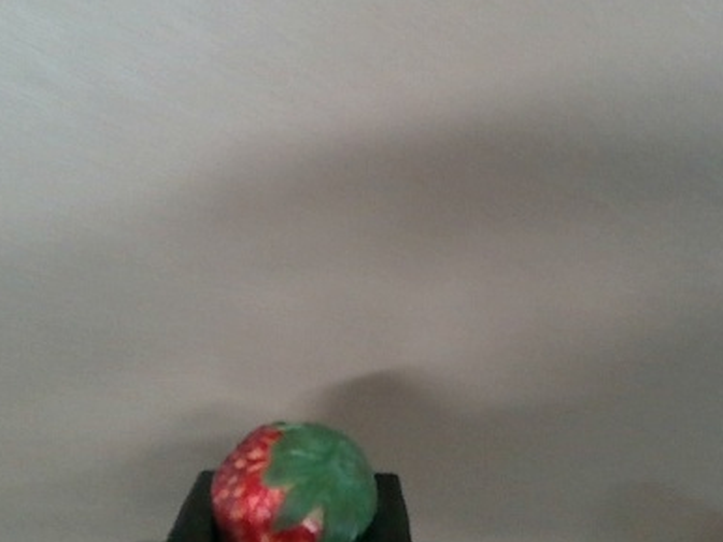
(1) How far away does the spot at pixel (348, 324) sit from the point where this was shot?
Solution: The spot at pixel (348, 324) sits about 176 millimetres away.
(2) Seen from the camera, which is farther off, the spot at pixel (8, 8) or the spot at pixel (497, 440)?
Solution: Looks like the spot at pixel (497, 440).
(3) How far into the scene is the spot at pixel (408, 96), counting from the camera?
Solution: I'd say 163 millimetres.
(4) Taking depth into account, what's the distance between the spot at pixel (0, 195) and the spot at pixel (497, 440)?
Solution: Close to 135 millimetres.
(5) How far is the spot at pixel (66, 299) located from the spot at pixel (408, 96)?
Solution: Somewhere around 96 millimetres.
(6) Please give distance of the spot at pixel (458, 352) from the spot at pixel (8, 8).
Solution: About 131 millimetres apart.
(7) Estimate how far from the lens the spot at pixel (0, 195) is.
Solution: I'd say 169 millimetres.
